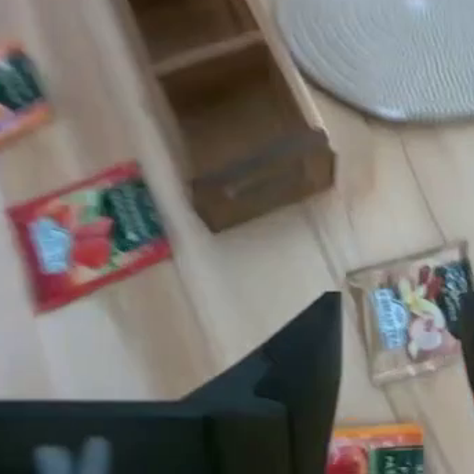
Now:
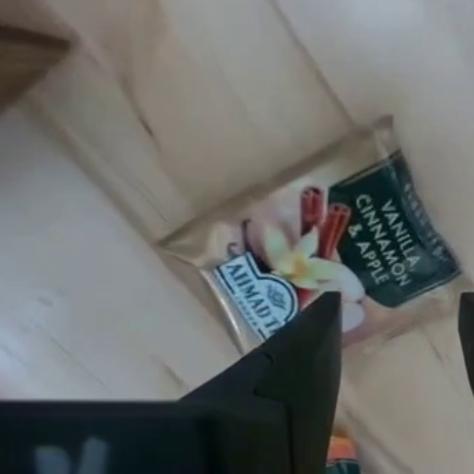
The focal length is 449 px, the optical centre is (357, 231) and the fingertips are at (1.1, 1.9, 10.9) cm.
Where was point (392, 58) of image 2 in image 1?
[467, 219]
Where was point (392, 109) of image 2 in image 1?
[467, 239]
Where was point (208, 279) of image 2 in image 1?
[365, 296]
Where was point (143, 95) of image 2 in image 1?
[354, 213]
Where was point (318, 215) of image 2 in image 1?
[427, 278]
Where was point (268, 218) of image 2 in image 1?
[402, 274]
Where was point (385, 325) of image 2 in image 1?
[455, 349]
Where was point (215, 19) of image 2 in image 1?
[394, 189]
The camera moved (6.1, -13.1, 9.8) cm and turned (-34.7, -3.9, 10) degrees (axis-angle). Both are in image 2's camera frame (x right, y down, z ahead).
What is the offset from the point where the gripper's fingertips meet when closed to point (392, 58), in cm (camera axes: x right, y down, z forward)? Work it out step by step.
Same point in image 1: (467, 219)
Lens distortion: small
Corrected for the turn = (467, 219) rotated by (34.7, 3.9, -10) degrees = (500, -132)
Shift in y = -132 - 58 = -190 px
Pixels from centre = -132 - 231 = -363 px
Depth = (focal length * move down - pixels from centre * move ahead) / shift = (449 * (-13.1) - (-363) * 9.8) / (-190) = (-5881.9 - (-3557.4)) / (-190) = -2324.5 / (-190) = 12.2 cm
Right of the camera = (x - centre x) * depth / focal length = (392 - 357) * 12.2 / 449 = 1.0 cm
Down from the camera = (y - centre y) * depth / focal length = (58 - 231) * 12.2 / 449 = -4.7 cm
From the fingertips = (right, down, depth) - fingertips = (1.0, -4.7, 12.2) - (1.1, 1.9, 10.9) = (-0.1, -6.6, 1.3) cm
Between the fingers? no
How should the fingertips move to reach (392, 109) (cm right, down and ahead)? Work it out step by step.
Same point in image 1: (467, 239)
Lens distortion: small
Corrected for the turn = (467, 239) rotated by (34.7, 3.9, -10) degrees = (501, -100)
Shift in y = -100 - 109 = -209 px
Pixels from centre = -100 - 231 = -331 px
Depth = (focal length * move down - pixels from centre * move ahead) / shift = (449 * (-13.1) - (-331) * 9.8) / (-209) = (-5881.9 - (-3243.8)) / (-209) = -2638.1 / (-209) = 12.6 cm
Right of the camera = (x - centre x) * depth / focal length = (392 - 357) * 12.6 / 449 = 1.0 cm
Down from the camera = (y - centre y) * depth / focal length = (109 - 231) * 12.6 / 449 = -3.4 cm
From the fingertips = (right, down, depth) - fingertips = (1.0, -3.4, 12.6) - (1.1, 1.9, 10.9) = (-0.1, -5.3, 1.7) cm
Between the fingers? no
